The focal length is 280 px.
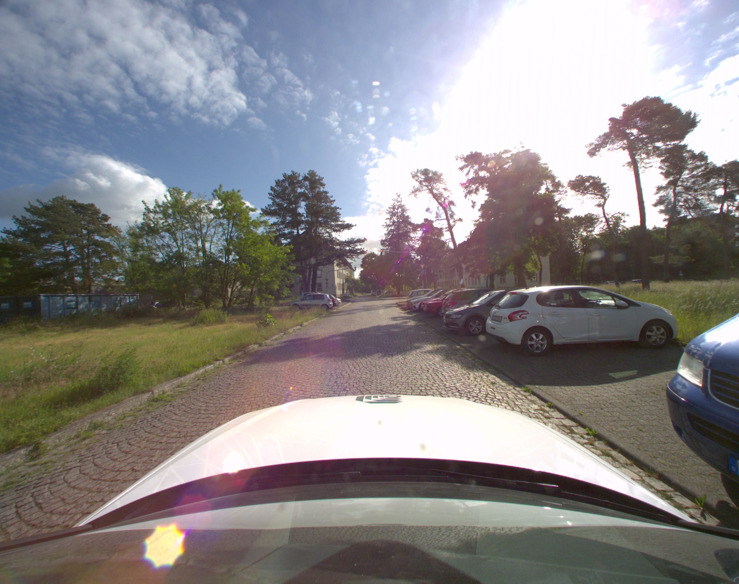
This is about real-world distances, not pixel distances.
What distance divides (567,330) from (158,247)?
27.6 metres

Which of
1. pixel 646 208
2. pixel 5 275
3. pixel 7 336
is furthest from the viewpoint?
pixel 5 275

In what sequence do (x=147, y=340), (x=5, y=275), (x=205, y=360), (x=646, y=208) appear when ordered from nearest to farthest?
(x=205, y=360)
(x=147, y=340)
(x=646, y=208)
(x=5, y=275)

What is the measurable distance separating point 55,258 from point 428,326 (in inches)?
2341

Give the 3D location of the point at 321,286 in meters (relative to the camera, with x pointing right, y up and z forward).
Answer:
(-14.71, 1.10, 75.88)

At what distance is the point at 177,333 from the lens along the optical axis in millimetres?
11593

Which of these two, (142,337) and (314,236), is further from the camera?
(314,236)

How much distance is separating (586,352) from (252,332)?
956 centimetres

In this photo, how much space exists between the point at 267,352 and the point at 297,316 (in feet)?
25.7

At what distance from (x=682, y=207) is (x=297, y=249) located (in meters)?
60.8

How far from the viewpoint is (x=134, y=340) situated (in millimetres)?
10052

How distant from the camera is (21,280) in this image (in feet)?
127

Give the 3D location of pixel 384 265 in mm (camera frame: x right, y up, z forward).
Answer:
(2301, 5893, 67795)

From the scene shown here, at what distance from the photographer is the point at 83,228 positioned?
46835 millimetres

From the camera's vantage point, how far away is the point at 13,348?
9768 mm

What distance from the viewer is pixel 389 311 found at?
66.6ft

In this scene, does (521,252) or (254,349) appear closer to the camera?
(254,349)

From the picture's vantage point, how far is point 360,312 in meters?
19.5

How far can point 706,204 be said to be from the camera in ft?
142

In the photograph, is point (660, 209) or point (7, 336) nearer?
point (7, 336)

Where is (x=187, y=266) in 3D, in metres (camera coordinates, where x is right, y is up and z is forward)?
(-16.06, 2.04, 23.73)

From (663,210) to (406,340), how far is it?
210 ft

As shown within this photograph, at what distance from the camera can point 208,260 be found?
20000mm
